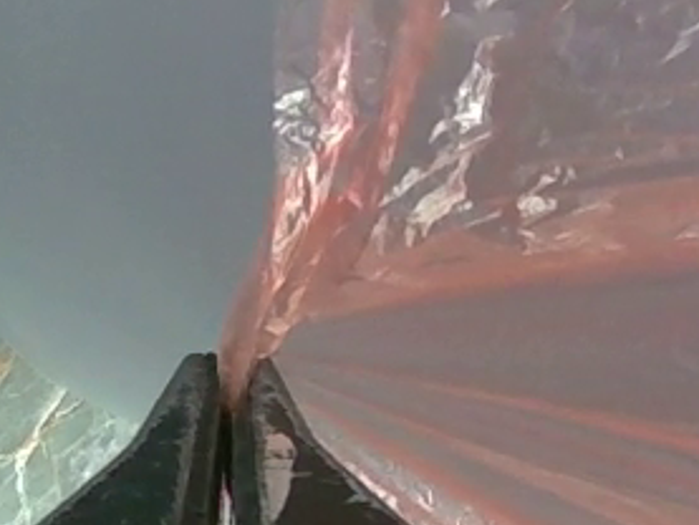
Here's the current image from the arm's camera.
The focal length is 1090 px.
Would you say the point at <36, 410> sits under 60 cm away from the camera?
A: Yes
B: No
A: Yes
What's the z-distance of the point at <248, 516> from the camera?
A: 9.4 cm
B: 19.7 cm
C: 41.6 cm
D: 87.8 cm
A: 9.4 cm
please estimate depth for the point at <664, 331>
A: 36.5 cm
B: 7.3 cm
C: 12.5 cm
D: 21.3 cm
D: 21.3 cm
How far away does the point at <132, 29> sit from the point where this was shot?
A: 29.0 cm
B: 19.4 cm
B: 19.4 cm
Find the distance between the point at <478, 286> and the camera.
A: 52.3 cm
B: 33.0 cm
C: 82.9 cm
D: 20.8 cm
D: 20.8 cm
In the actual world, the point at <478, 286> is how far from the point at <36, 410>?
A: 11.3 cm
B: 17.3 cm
A: 11.3 cm
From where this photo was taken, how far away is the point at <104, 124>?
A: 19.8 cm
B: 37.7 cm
A: 19.8 cm
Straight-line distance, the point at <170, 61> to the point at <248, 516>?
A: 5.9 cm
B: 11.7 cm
B: 11.7 cm
